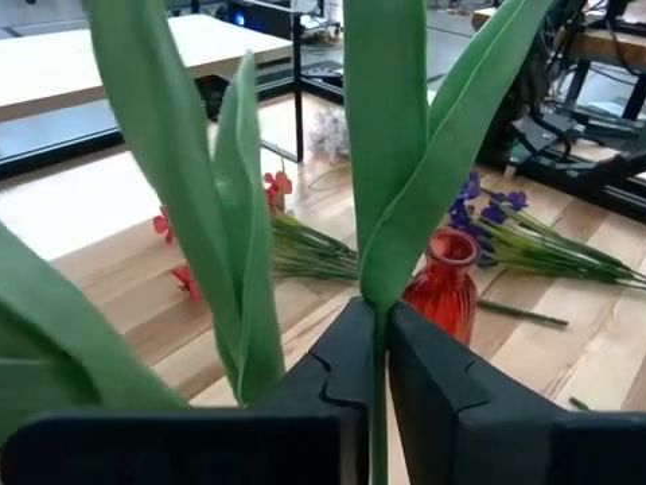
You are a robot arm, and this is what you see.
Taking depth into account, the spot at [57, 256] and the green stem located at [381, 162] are 40.7cm apart.
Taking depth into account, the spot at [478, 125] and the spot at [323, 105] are 65.2cm apart.
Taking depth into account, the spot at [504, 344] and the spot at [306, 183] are 29.5cm apart.
